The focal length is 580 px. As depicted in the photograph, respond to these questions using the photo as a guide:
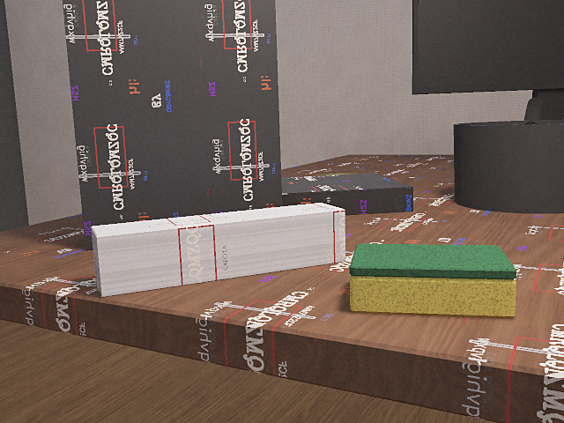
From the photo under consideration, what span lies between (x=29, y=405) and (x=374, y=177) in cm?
178.3

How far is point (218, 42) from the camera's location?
52.4 centimetres

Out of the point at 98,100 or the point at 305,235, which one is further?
the point at 98,100

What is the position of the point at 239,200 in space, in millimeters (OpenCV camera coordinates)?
(-41, -10, 551)

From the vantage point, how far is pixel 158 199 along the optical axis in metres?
0.533

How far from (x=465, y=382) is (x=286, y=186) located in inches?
17.81

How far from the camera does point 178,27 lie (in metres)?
0.514

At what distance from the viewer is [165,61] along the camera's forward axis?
515 millimetres

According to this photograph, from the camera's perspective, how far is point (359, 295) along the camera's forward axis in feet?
1.103

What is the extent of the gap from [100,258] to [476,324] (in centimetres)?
23.5

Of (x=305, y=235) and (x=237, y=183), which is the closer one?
(x=305, y=235)

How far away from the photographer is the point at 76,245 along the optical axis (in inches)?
21.62

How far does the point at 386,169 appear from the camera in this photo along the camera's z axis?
44.82 inches

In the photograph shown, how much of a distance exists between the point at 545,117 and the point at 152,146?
0.831 meters

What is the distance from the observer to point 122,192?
0.524m

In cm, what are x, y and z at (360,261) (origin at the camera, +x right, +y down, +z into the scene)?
(4.7, 2.9, 34.5)

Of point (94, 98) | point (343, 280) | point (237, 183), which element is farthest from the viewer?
point (237, 183)
